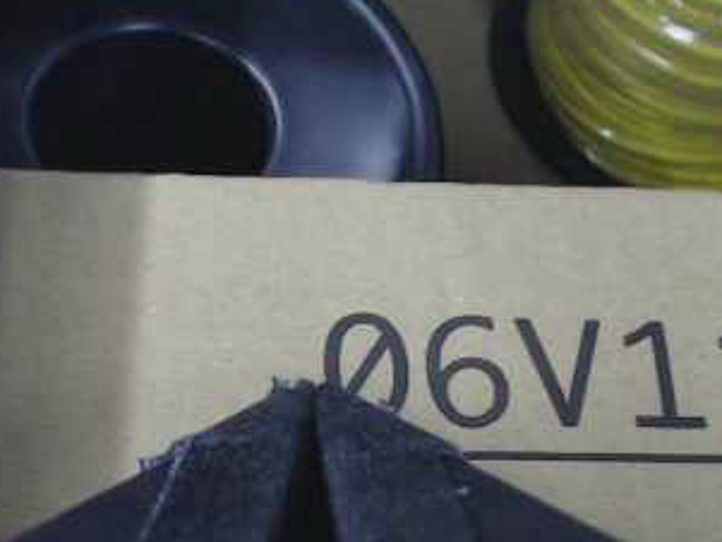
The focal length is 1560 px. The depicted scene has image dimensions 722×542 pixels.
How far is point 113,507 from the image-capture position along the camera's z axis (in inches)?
4.64

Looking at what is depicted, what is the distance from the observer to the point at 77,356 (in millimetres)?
179

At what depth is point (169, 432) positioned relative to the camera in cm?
17.4

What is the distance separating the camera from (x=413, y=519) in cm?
11.5
